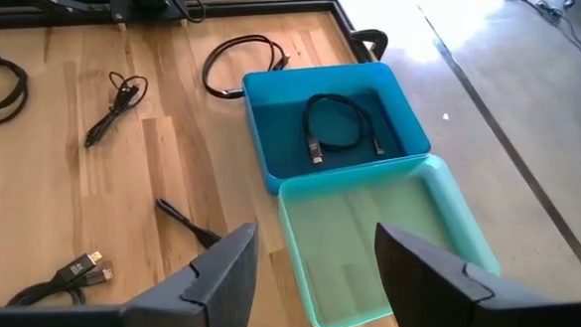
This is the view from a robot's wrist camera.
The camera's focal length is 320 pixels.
1. Which half of the photo should I crop off to keep the connector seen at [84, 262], left or right?
(A) left
(B) right
B
2. If the connector gets towed away from the middle of the image, which side goes first, right or left?
(A) right
(B) left
B
